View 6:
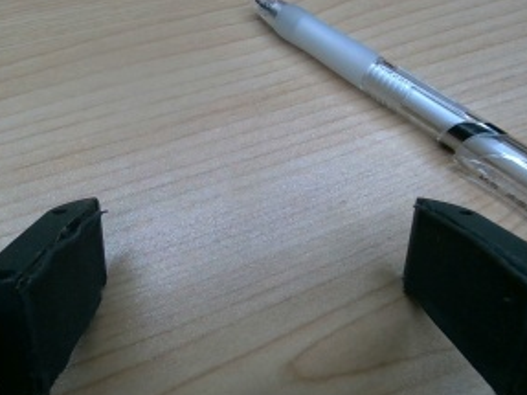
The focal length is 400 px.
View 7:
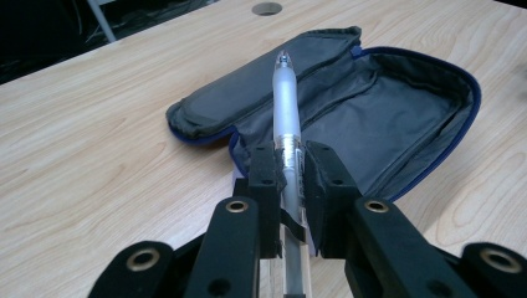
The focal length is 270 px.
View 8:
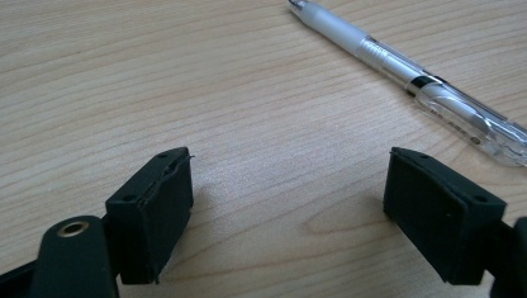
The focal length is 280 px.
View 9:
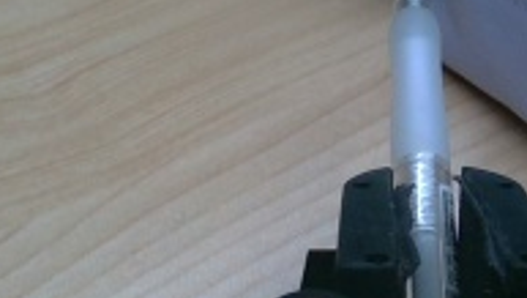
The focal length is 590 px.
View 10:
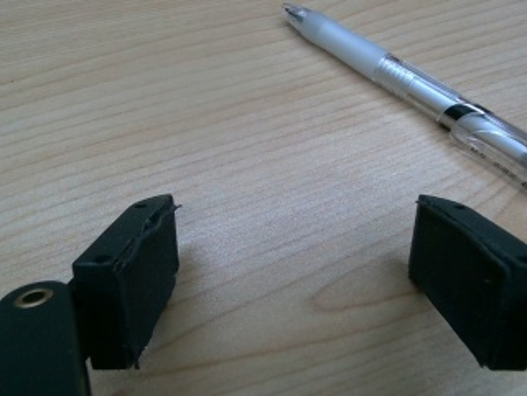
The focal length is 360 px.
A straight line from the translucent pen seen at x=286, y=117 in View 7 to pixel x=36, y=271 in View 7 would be 216mm long.
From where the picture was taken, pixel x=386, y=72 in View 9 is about 188mm away.
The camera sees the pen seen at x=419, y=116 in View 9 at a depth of 128mm.
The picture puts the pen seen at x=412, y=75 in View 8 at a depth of 125mm.
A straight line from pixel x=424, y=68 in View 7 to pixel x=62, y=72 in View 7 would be 436mm long.
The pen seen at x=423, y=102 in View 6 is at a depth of 128mm.
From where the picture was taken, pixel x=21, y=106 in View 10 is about 136mm away.
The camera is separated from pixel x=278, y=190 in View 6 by 118mm.
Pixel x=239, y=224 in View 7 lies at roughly 65mm from the camera.
